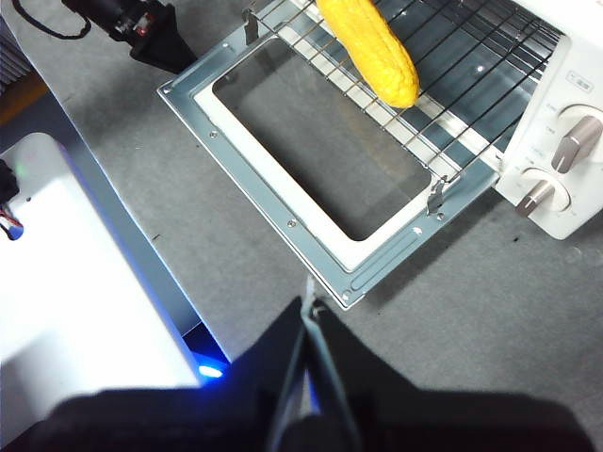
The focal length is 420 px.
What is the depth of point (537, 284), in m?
0.348
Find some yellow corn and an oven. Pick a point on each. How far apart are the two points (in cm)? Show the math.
Yellow corn: at (356, 23), depth ≈ 32.2 cm
Oven: at (356, 178), depth ≈ 40.7 cm
Gap across the image ≈ 10.8 cm
Depth gap = 40.7 - 32.2 = 8.5 cm
Straight-line distance = sqrt(gap across the image^2 + depth gap^2) = sqrt(10.8^2 + 8.5^2) = 13.7 cm
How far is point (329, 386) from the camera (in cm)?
9.0
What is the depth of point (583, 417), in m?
0.313
